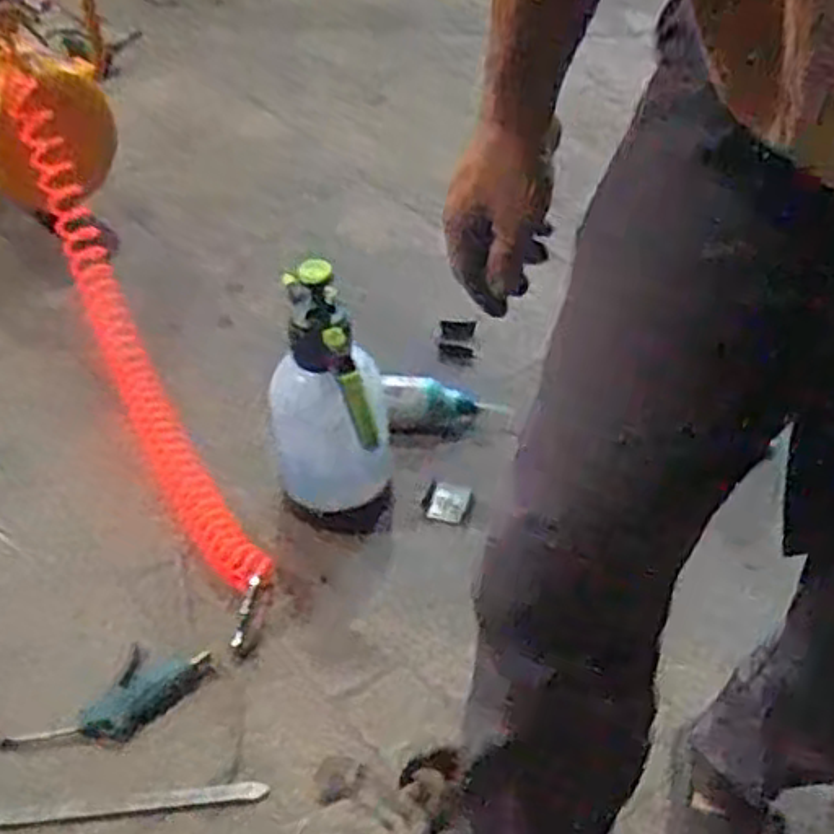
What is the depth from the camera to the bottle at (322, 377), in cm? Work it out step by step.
Edges: (312, 257), (340, 525)
True size across the view ≈ 32.1 cm
Apparent size = √((340 - 312)² + (525 - 257)²) = 269 px
Focal length ≈ 1000 px
Depth = focal length × true size / apparent size = 1000 × 32.1 / 269 = 119.3 cm
